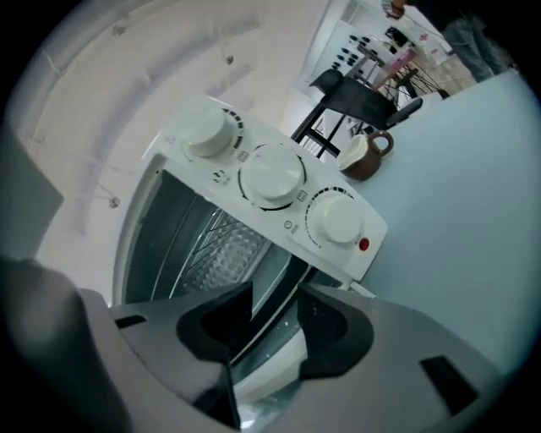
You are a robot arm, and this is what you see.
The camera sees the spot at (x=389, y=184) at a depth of 0.17 metres.
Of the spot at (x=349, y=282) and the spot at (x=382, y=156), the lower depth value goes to the spot at (x=349, y=282).
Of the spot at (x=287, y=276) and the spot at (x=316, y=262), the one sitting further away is the spot at (x=287, y=276).
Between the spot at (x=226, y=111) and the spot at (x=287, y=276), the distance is 0.20 metres.
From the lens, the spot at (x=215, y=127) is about 0.08 metres away.
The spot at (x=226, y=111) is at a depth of 0.09 metres.
